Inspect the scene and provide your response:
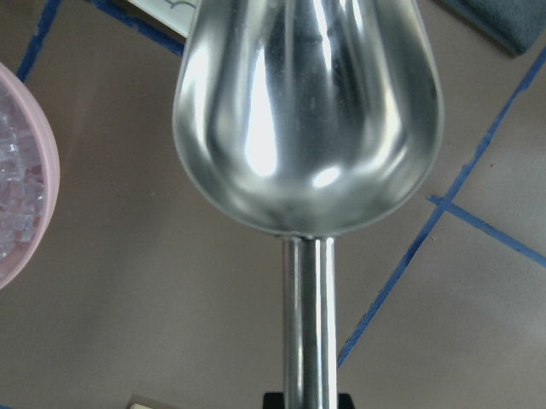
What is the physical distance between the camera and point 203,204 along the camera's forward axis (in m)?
0.364

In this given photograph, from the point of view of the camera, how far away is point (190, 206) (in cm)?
36.4

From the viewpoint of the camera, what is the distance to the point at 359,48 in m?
0.107

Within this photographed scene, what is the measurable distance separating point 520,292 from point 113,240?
1.383ft

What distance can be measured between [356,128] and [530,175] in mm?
369

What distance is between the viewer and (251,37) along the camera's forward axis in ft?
0.353

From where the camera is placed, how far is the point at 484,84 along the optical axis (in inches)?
14.53

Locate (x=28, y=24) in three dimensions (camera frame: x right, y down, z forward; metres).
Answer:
(-0.199, -0.145, 0.317)

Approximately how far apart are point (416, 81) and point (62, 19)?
1.032ft

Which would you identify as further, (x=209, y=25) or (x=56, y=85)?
(x=56, y=85)

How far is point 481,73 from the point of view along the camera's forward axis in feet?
1.203

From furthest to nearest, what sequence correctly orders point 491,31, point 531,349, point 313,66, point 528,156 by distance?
point 531,349
point 528,156
point 491,31
point 313,66

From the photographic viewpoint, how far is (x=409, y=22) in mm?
119

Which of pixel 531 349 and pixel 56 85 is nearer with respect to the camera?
pixel 56 85

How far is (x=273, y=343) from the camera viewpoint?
0.404 metres

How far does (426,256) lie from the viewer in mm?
400

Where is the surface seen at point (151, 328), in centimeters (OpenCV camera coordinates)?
(-12.0, 12.3, 38.6)

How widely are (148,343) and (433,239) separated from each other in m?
0.302

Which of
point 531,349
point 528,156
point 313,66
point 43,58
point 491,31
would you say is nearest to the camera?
point 313,66

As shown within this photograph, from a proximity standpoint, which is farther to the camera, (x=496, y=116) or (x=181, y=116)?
(x=496, y=116)

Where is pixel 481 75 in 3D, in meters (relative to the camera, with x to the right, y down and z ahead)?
(0.193, -0.119, 0.367)

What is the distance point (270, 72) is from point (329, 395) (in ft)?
0.300

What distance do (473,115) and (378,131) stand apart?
1.030 ft
